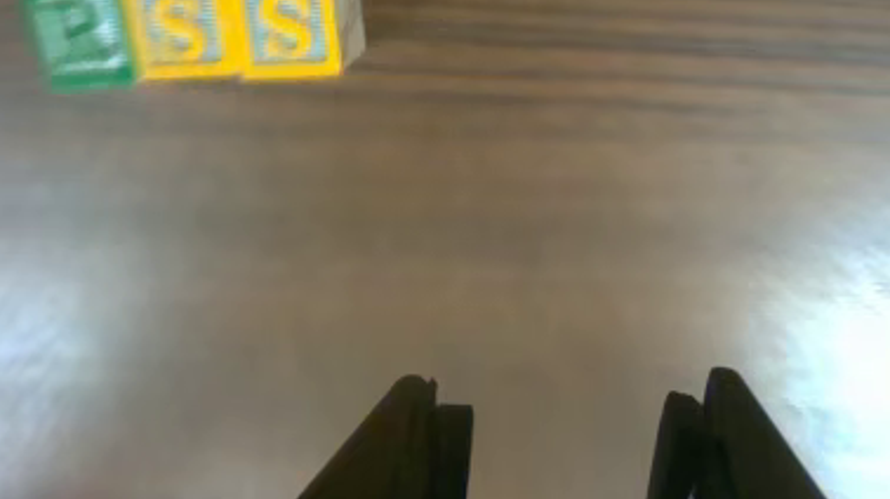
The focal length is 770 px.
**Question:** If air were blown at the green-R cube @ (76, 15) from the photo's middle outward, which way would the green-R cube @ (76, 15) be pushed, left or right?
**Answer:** Left.

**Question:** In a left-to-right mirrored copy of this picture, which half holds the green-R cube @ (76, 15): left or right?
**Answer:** Right.

